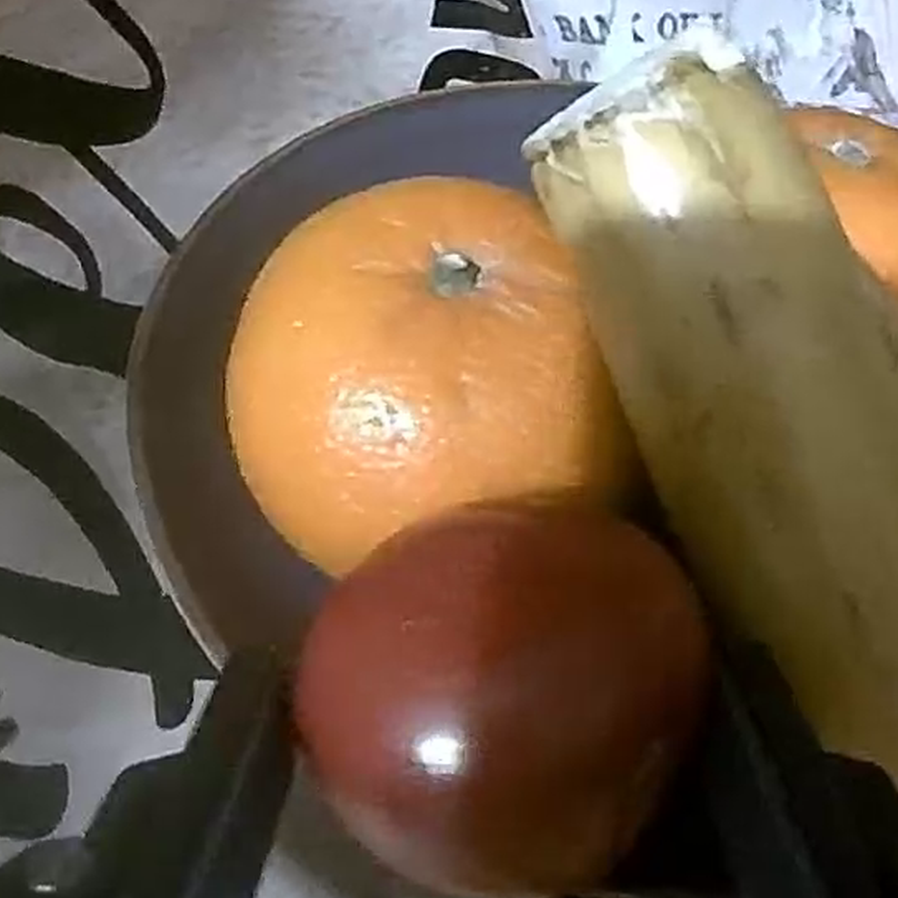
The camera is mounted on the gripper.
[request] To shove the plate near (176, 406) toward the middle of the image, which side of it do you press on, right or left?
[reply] left
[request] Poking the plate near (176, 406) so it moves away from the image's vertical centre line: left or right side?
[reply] right
